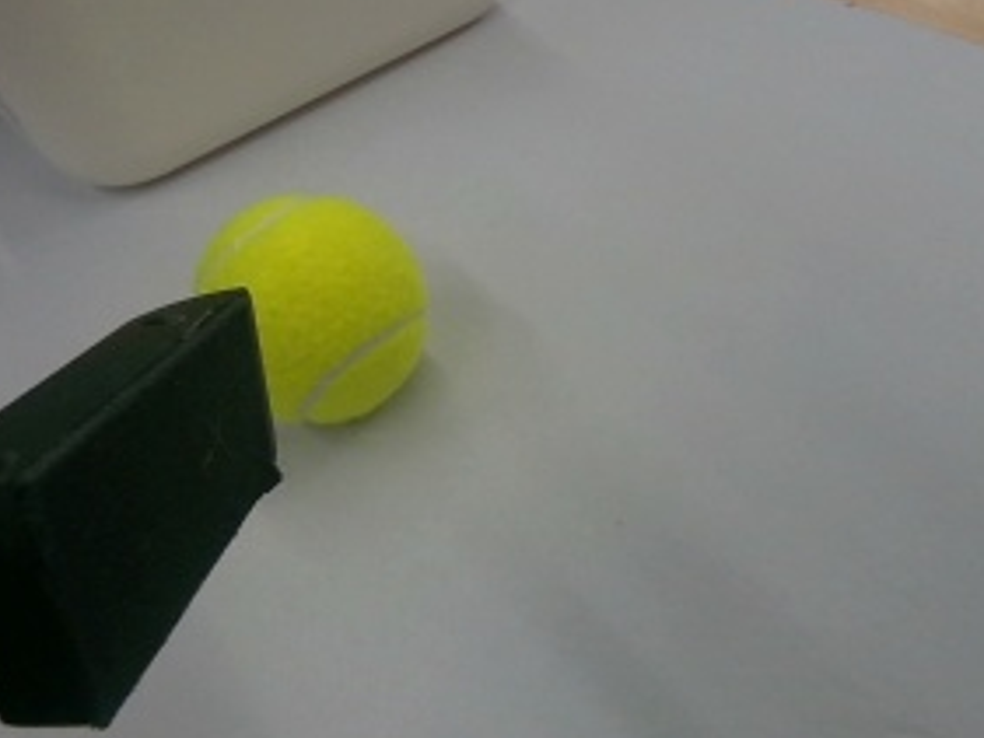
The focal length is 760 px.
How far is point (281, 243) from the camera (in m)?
0.20
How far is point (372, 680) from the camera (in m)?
0.18
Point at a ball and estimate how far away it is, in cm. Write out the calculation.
Position in the image: (323, 267)
Endpoints: (263, 202), (383, 399)
Size in the image = √((383 - 263)² + (399 - 202)²) = 231 px
True size ≈ 6.4 cm
Depth = focal length · true size / size in the image = 760 · 6.4 / 231 = 21.1 cm
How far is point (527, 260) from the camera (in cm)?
28.6
